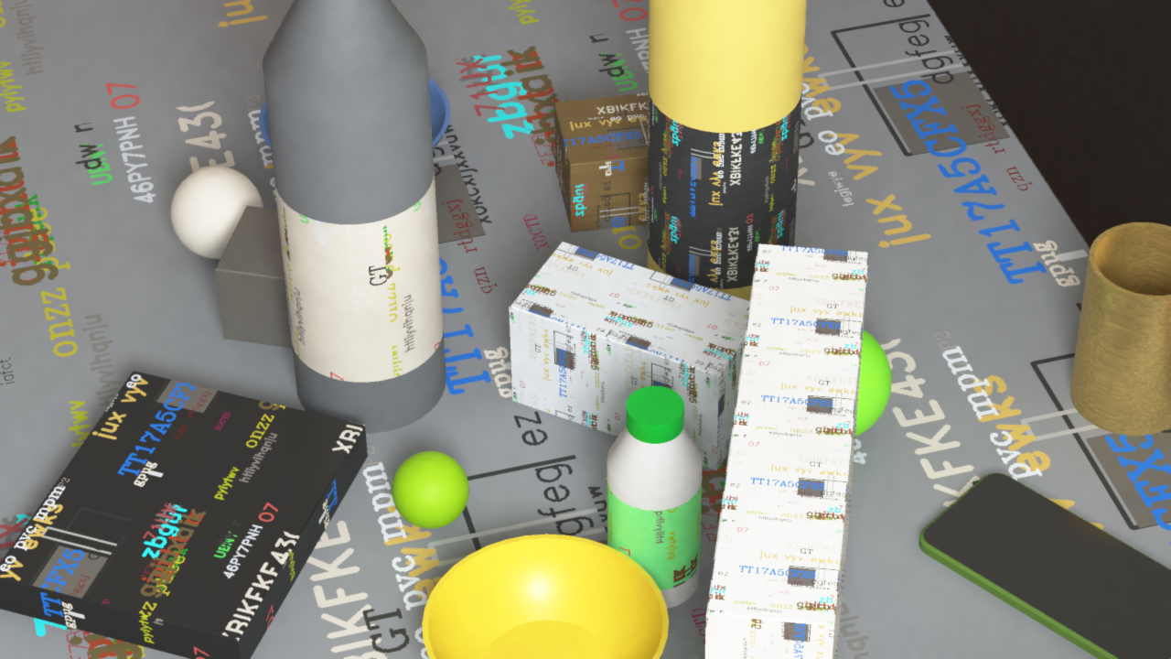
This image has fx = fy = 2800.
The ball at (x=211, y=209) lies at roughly 169 centimetres from the camera.
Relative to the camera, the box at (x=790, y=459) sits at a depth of 132 centimetres.
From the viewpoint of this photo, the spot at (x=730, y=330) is 157 centimetres away.
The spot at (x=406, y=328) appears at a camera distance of 157 centimetres.
